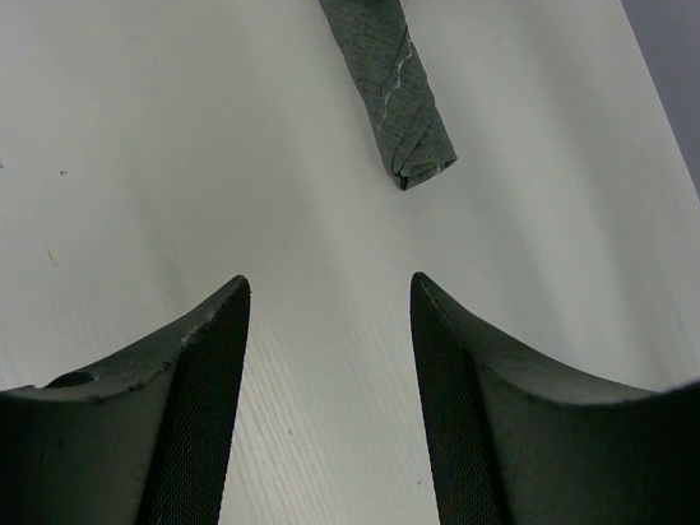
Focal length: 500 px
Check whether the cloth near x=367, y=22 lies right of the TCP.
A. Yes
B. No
A. Yes
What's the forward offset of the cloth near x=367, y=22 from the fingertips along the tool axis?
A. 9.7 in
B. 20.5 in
A. 9.7 in
